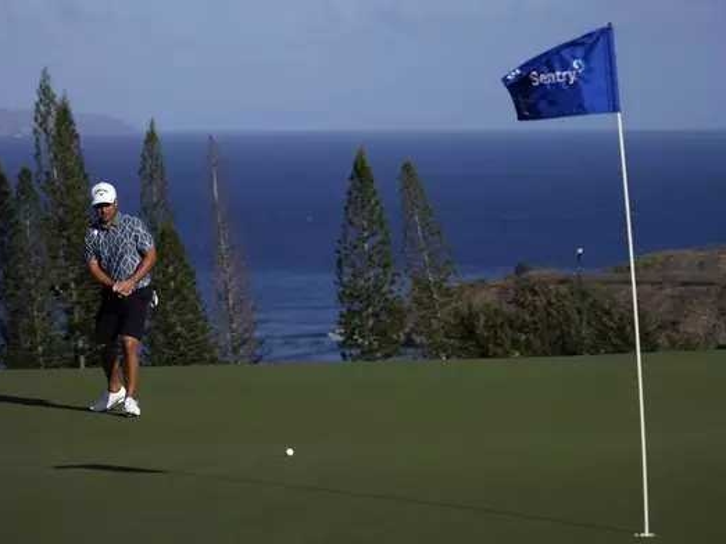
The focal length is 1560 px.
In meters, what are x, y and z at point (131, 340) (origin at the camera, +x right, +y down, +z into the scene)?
(-1.30, 0.39, 8.73)

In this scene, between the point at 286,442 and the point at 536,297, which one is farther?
the point at 536,297

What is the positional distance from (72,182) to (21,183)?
2.95 meters

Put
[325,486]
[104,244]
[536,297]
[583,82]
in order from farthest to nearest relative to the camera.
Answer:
[536,297] → [104,244] → [325,486] → [583,82]

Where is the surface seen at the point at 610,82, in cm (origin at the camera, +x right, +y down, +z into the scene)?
(93, -71, 585)

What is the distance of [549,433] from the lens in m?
8.19

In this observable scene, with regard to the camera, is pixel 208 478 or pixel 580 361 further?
pixel 580 361

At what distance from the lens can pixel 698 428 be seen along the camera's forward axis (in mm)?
8260

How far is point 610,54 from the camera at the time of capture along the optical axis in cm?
585

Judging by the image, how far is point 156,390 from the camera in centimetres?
1007

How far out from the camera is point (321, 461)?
7.60m

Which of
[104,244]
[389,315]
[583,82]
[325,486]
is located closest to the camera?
[583,82]

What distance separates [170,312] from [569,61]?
35723mm

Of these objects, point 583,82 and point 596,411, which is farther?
point 596,411

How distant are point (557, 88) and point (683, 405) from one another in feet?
11.8

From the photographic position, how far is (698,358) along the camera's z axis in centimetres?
1079

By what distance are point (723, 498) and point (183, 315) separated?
35.4 meters

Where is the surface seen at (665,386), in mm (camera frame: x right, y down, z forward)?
(1878, 711, 9691)

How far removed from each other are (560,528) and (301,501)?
3.91ft

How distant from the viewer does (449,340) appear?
112 ft

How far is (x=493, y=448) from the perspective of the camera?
25.6 feet

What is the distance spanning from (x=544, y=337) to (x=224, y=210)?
30448 mm

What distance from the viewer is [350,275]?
131ft
